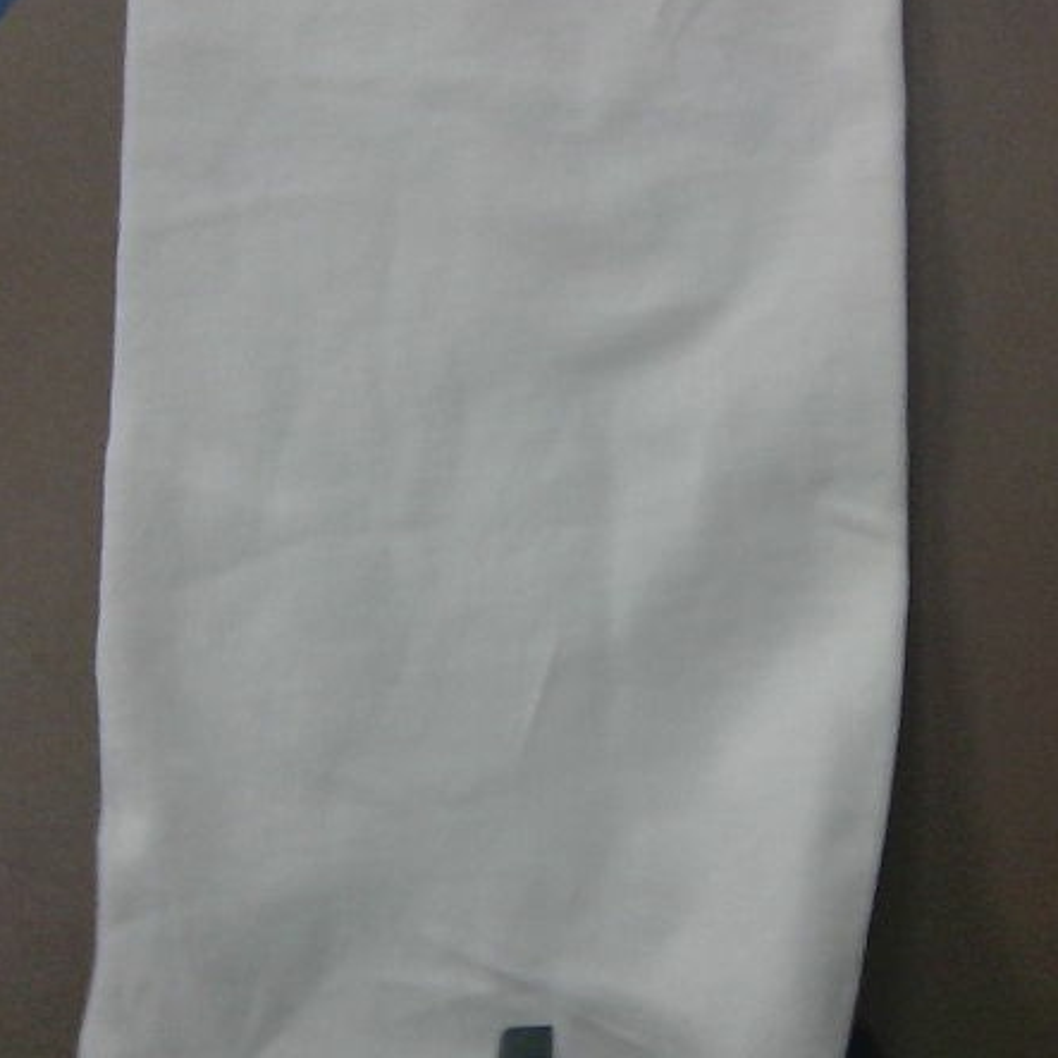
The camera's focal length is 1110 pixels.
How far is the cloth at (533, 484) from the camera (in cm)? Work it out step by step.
Physical span: about 12.2 cm
Endpoints: (108, 484), (903, 484)
Span in pixels = 903 - 108 = 795 px
Distance = focal length * physical span / span in pixels = 1110 * 12.2 / 795 = 17.0 cm
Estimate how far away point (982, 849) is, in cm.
14.9
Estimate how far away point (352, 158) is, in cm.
17.9
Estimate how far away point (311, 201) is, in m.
0.179
